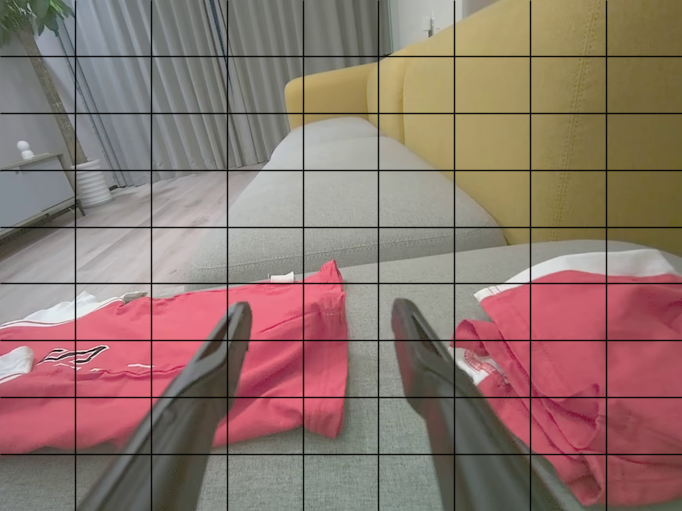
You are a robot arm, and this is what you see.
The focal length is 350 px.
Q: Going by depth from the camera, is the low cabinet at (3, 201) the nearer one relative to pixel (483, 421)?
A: No.
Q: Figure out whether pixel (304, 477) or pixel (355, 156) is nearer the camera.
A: Pixel (304, 477).
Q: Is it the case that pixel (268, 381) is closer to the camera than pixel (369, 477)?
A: No.
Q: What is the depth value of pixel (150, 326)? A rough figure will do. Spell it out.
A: Thirty-three centimetres.
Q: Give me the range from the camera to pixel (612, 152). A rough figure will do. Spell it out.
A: Forty-seven centimetres.
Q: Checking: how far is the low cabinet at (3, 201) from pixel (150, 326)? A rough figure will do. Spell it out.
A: Two hundred fifty-two centimetres.
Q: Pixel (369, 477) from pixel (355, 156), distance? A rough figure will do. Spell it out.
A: Ninety-eight centimetres.
